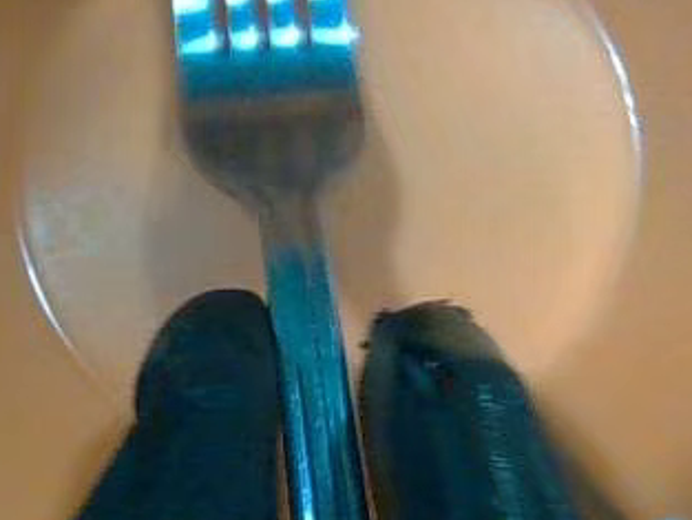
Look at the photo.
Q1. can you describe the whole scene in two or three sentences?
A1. a metal fork is seen from close up, with its tines at the top of the view and its handle running down between two dark gripper fingers. behind it is a round, plate-like dish with a shiny rim, about the same orange-tan colour as the surface around it. the fork's metal has bluish reflections.

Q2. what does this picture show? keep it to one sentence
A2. a shiny metal fork sits between two dark gripper fingers, above a round plate-like dish.

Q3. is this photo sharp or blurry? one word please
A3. blurry

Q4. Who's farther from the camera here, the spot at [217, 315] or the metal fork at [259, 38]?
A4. The metal fork at [259, 38].

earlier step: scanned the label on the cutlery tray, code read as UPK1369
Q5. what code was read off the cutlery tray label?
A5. the code on the label was UPK1369.

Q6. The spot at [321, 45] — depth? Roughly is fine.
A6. About 115 mm.

